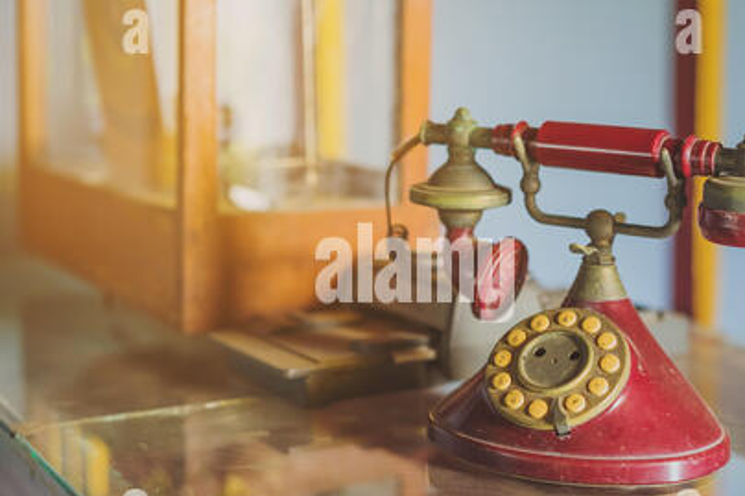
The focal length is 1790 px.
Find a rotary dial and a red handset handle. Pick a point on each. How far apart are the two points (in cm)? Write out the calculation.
Rotary dial: at (557, 369), depth: about 101.8 cm
Red handset handle: at (609, 148), depth: about 104.2 cm
Gap in the image plane: about 13.2 cm
Depth gap = 104.2 - 101.8 = 2.4 cm
Distance = sqrt(gap in the image plane^2 + depth gap^2) = sqrt(13.2^2 + 2.4^2) = 13.4 cm
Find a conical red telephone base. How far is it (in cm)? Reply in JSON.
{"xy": [603, 443], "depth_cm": 99.9}
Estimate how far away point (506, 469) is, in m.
1.02
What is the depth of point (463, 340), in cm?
118.3
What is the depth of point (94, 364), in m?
1.29
